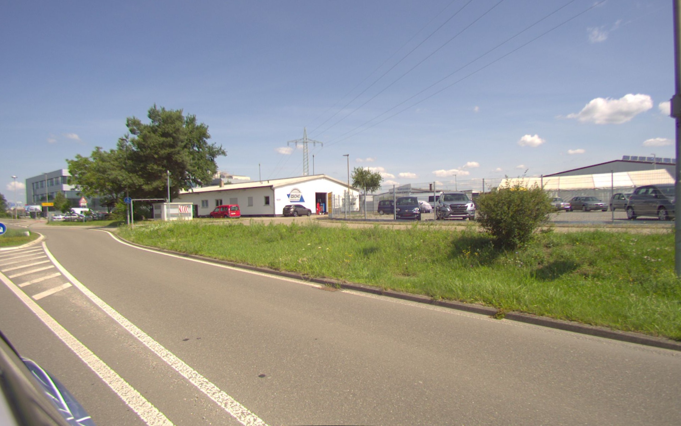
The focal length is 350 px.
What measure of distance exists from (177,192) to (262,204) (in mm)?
12881

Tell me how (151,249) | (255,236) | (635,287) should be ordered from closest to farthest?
(635,287) < (255,236) < (151,249)

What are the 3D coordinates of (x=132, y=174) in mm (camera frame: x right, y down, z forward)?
(-18849, -3343, 32819)

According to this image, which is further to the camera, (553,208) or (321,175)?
(321,175)

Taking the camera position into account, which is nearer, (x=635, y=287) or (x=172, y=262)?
(x=635, y=287)

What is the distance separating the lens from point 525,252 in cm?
700

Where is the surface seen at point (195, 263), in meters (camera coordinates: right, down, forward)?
(-4.08, 1.47, 10.38)

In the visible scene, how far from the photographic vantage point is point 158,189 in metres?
37.3

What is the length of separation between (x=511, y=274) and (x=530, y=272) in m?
0.31

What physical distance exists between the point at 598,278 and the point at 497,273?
154 cm

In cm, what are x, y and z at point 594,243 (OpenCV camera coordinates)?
(505, 60, 689)

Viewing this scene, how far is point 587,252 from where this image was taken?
6.68 m

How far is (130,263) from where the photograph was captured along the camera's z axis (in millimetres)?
10648

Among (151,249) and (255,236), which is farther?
(151,249)

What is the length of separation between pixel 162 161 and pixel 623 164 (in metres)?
66.1

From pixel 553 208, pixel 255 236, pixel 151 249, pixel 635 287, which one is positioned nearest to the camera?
pixel 635 287

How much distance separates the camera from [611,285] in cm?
552

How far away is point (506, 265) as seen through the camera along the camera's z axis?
22.3 ft

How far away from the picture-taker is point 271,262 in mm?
8900

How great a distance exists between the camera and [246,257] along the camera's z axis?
985cm

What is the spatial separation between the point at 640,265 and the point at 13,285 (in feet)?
40.3

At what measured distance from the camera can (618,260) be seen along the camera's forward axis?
20.6ft

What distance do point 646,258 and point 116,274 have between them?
1117cm
